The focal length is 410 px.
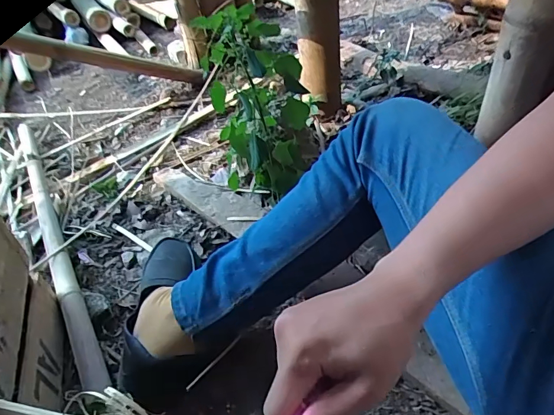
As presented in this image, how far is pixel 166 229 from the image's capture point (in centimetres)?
78.8

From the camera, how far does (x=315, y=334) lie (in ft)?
0.829

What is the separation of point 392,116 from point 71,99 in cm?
118.9

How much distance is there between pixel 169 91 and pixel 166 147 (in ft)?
0.885

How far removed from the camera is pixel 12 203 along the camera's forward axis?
887mm

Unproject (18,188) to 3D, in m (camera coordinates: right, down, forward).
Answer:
(-0.601, -0.043, 0.943)

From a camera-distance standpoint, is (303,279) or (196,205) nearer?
(303,279)

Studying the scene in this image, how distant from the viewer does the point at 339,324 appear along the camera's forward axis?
0.851 ft

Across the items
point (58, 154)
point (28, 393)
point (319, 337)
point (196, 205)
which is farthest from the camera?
point (58, 154)

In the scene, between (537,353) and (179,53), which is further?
(179,53)

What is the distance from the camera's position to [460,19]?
1.292 meters

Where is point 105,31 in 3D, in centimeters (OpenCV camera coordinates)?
(-65.4, -67.2, 154.2)

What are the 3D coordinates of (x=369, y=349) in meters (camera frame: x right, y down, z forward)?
(0.057, 0.088, 0.251)

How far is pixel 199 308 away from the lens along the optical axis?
48.9 cm

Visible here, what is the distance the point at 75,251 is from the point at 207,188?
27.7 centimetres

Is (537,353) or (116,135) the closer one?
(537,353)

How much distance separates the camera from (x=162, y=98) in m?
1.179

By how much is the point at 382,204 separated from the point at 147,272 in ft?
1.153

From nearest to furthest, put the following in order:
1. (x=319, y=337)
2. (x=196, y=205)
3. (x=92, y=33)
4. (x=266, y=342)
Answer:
(x=319, y=337), (x=266, y=342), (x=196, y=205), (x=92, y=33)

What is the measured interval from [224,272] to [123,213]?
0.417m

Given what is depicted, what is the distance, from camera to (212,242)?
74.0 cm

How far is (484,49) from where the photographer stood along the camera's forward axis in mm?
1132

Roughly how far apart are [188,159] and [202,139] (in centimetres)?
9.0
